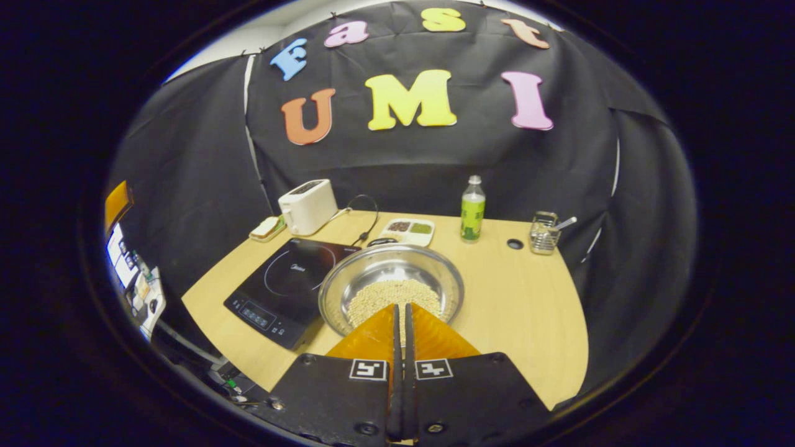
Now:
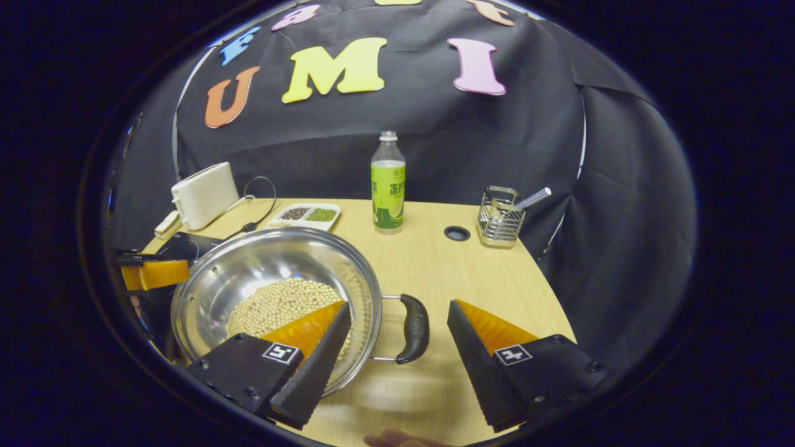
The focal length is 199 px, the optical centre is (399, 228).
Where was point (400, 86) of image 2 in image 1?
[469, 122]
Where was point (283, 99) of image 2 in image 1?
[370, 126]
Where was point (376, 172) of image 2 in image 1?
[466, 204]
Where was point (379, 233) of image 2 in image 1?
[463, 242]
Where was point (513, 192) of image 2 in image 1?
[555, 216]
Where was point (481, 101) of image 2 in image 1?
[533, 135]
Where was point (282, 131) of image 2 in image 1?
[372, 156]
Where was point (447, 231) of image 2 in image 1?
[508, 242]
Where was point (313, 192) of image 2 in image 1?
[403, 207]
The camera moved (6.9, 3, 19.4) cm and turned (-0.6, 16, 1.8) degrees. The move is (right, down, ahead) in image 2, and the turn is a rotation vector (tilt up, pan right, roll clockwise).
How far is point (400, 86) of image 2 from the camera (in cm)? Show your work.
Match in image 1: (469, 122)
Lens distortion: too large to triangulate
Depth by eye ≈ 45.6 cm
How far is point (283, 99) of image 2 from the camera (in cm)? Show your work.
Match in image 1: (370, 126)
Lens distortion: too large to triangulate
Depth by eye ≈ 45.6 cm
